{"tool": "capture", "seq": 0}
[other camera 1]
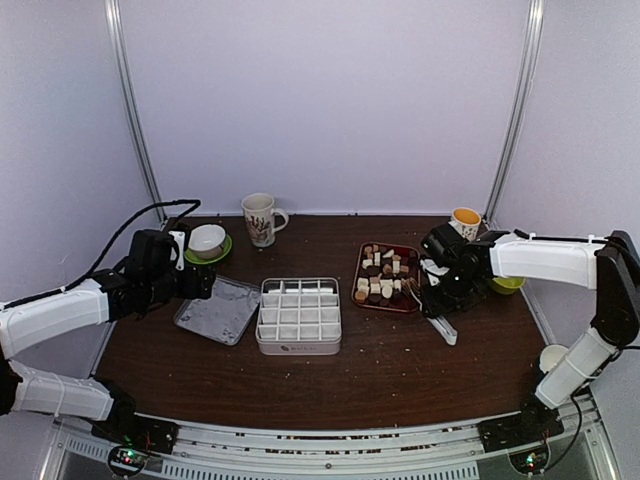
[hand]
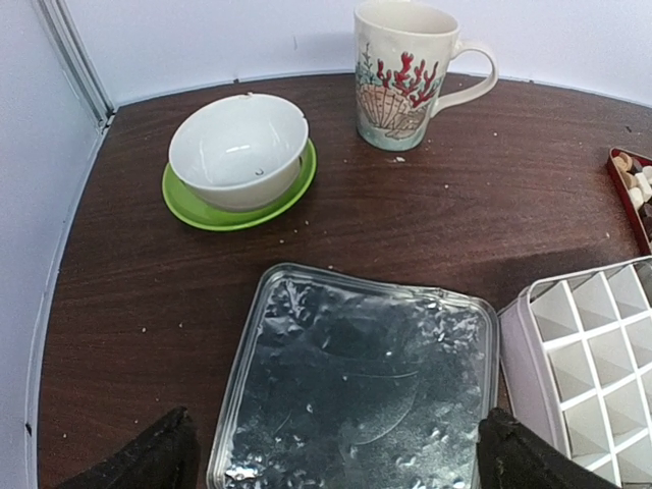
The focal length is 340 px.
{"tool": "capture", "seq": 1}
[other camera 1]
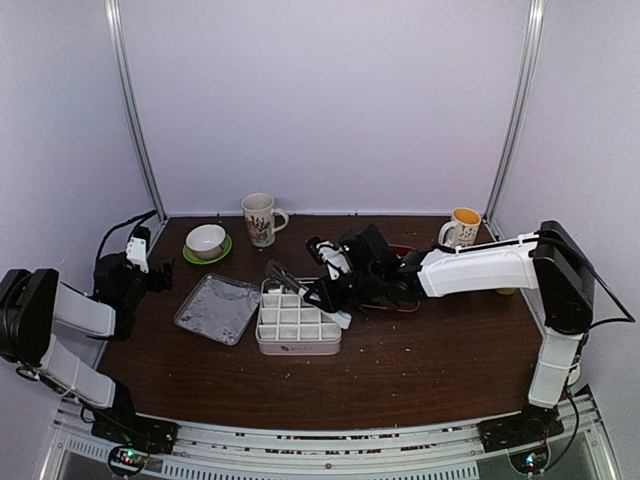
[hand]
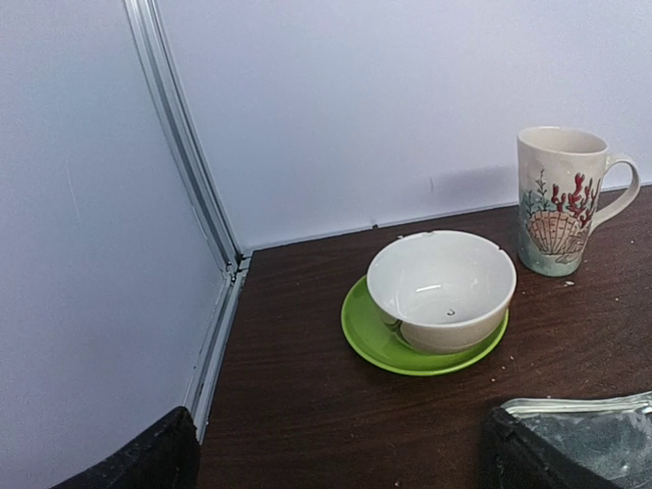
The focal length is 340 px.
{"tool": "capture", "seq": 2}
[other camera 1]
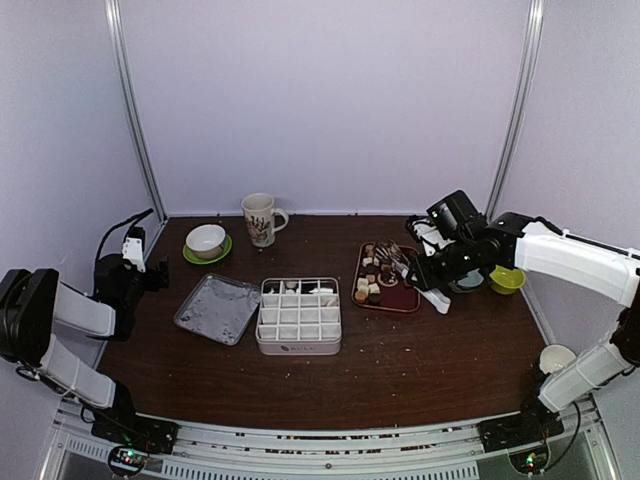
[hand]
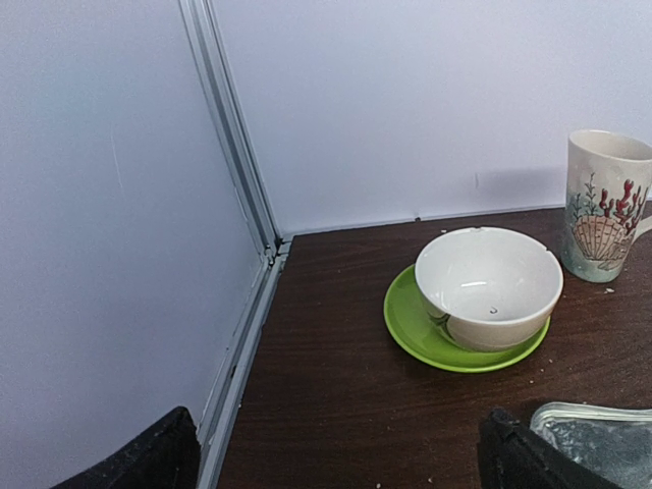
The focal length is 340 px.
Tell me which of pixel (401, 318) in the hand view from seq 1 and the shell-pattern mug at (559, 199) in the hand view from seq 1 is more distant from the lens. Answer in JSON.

{"answer": "shell-pattern mug at (559, 199) in the hand view from seq 1"}

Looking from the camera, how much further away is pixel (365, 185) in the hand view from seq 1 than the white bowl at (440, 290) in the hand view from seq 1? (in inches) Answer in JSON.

{"answer_in": 6.4}

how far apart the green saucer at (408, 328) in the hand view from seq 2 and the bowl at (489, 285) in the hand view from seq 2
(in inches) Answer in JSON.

{"answer_in": 3.4}

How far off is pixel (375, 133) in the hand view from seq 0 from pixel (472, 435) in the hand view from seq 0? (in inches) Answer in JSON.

{"answer_in": 11.3}

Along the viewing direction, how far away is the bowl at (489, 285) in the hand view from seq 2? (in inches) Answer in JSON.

{"answer_in": 11.5}

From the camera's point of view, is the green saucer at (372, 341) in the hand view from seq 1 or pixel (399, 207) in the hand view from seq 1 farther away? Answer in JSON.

{"answer": "pixel (399, 207) in the hand view from seq 1"}

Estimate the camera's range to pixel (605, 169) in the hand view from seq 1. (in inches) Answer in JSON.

{"answer_in": 9.7}

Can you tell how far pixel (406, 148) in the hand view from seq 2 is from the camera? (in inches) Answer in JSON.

{"answer_in": 17.1}

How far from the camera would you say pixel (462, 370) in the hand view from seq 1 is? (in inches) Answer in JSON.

{"answer_in": 10.0}

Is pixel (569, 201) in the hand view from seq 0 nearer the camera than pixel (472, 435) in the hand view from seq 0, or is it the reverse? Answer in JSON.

{"answer": "pixel (472, 435) in the hand view from seq 0"}

